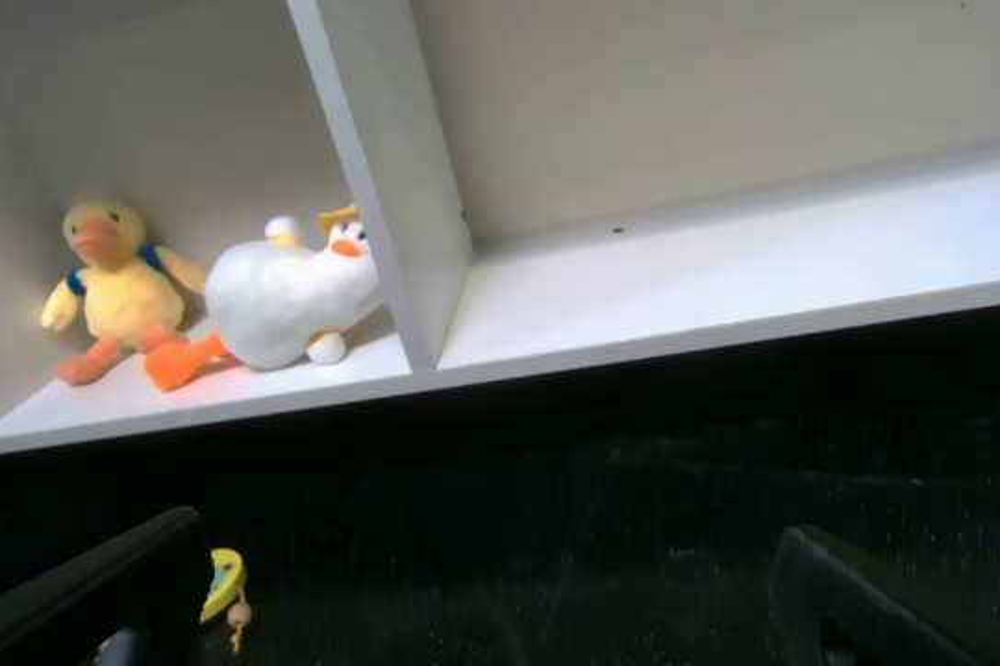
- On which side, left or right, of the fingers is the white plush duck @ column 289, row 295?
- Left
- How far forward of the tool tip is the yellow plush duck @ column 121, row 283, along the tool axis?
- Approximately 0.318 m
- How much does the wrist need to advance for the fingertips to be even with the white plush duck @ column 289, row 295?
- Approximately 0.237 m
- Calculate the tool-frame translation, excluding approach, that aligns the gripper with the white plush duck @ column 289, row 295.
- Left by 0.122 m, down by 0.066 m
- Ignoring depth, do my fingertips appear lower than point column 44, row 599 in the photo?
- No
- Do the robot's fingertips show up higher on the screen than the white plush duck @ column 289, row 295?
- No
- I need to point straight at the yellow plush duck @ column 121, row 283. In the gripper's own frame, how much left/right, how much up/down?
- Left by 0.275 m, down by 0.095 m
